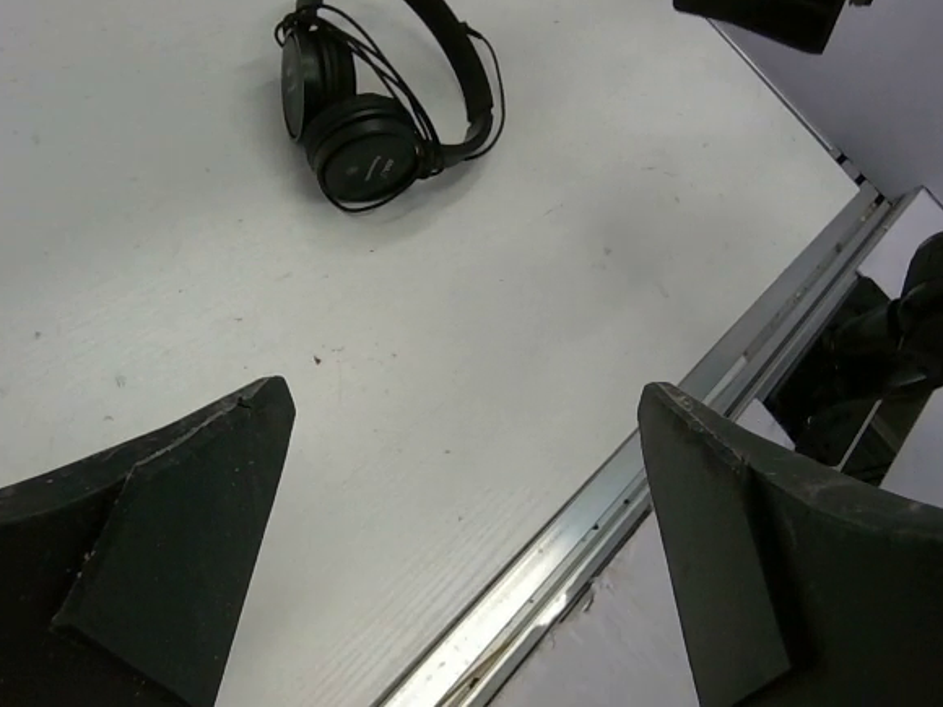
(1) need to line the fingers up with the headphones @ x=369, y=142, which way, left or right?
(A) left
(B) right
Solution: (A) left
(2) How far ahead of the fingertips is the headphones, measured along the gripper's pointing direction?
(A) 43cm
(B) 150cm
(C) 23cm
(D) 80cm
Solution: (C) 23cm
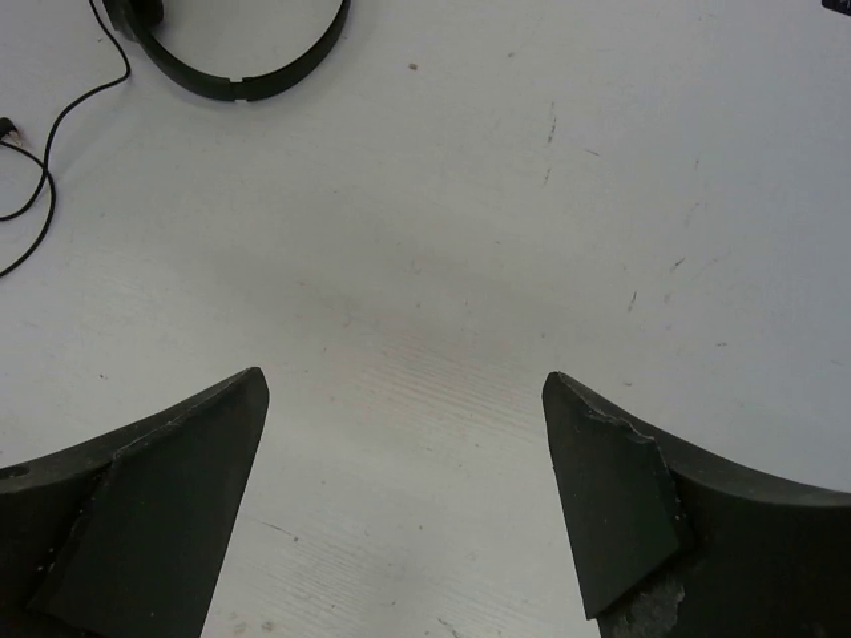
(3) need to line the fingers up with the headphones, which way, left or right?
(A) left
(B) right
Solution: (A) left
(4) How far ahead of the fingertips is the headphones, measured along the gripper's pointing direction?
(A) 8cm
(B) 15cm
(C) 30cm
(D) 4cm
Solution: (C) 30cm
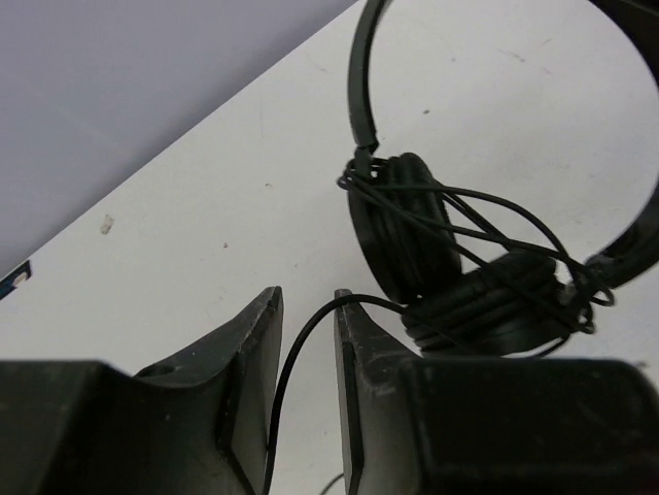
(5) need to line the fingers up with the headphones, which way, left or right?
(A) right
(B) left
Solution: (A) right
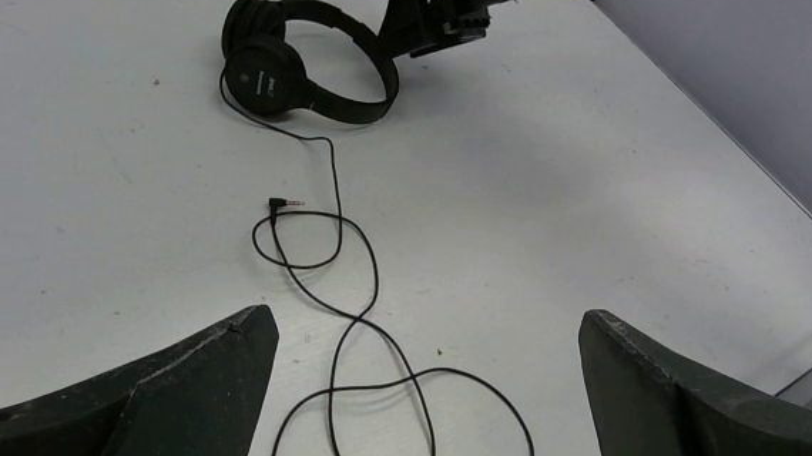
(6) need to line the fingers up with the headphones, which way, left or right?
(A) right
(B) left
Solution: (B) left
